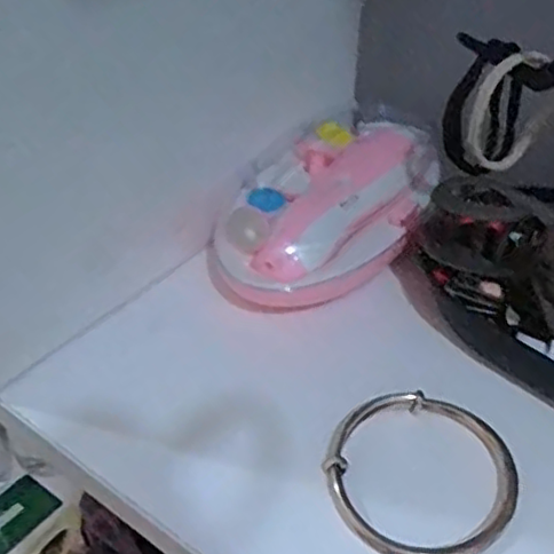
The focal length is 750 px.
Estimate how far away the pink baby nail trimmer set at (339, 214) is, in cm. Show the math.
Opposite edges: (225, 296), (425, 132)
Actual size ≈ 12.3 cm
Size in the image = √((425 - 225)² + (296 - 132)²) = 259 px
Depth = focal length × actual size / size in the image = 750 × 12.3 / 259 = 35.6 cm
